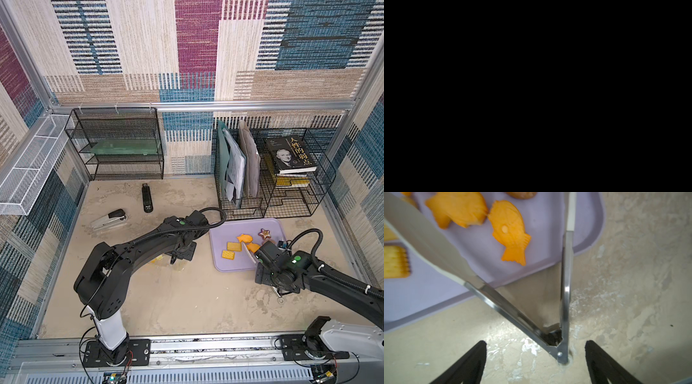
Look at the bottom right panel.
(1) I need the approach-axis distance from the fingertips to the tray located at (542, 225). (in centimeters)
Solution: Roughly 8.3 cm.
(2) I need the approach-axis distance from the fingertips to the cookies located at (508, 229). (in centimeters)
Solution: Roughly 6.2 cm.
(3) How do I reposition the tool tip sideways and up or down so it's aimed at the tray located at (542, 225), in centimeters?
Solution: 0.6 cm to the right, 9.2 cm up.
